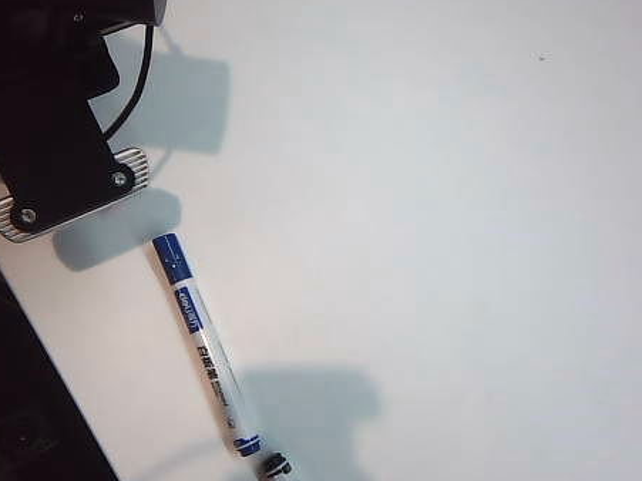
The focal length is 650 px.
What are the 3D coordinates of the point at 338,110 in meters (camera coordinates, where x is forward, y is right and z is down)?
(0.453, 0.012, -0.091)

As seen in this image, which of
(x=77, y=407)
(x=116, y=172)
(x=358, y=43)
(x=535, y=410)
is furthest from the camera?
(x=358, y=43)

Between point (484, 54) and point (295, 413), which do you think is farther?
point (484, 54)

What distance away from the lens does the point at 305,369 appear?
412 mm

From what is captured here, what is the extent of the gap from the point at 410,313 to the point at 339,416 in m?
0.082

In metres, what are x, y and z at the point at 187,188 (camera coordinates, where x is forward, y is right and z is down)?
(0.422, -0.088, -0.034)

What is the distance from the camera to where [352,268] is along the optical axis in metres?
0.432

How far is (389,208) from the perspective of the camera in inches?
17.52

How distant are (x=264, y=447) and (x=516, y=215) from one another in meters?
0.233

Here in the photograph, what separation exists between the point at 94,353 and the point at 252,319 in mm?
99

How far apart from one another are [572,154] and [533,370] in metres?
0.158

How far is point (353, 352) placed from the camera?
42.0 centimetres

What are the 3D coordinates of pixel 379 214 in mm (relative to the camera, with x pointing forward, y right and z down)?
(443, 40, -18)

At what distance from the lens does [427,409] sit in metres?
0.422

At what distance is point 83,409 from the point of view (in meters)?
0.382

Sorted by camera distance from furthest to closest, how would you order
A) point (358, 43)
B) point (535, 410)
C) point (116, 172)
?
point (358, 43) → point (535, 410) → point (116, 172)

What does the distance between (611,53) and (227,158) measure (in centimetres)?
29.9

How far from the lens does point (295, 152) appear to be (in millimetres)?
441

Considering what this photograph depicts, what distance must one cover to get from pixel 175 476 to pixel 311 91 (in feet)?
0.876

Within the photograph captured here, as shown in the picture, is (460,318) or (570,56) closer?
(460,318)

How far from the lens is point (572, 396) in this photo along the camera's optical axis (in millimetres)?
440

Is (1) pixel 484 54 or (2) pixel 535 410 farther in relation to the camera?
(1) pixel 484 54

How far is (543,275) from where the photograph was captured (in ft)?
1.491
